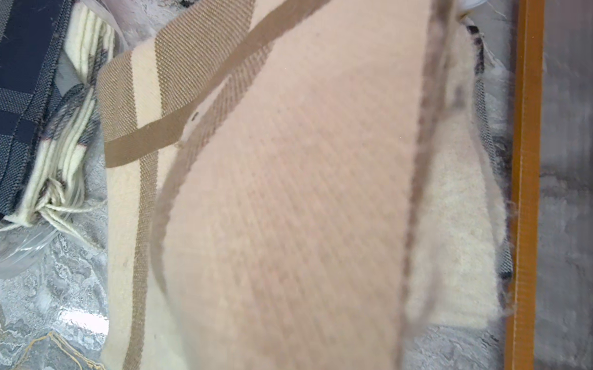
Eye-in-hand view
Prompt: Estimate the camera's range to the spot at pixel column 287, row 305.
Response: 2.7 inches or so.

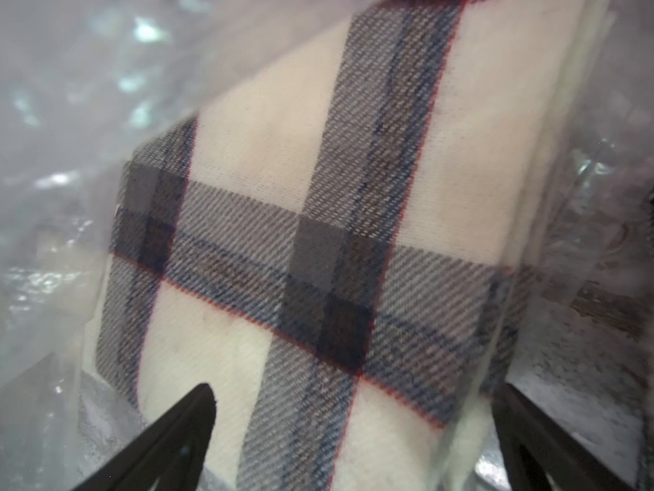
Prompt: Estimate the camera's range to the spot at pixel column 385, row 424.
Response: 4.4 inches or so.

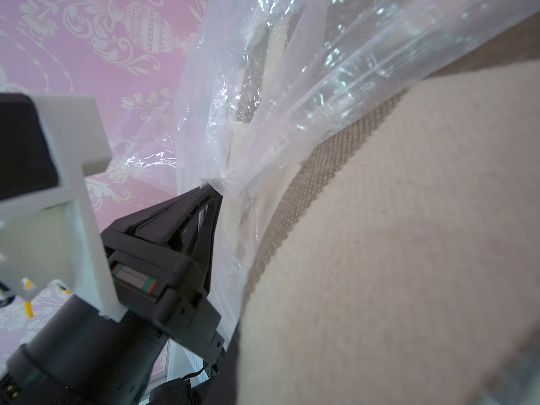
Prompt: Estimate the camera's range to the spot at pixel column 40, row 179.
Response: 2.8 inches or so.

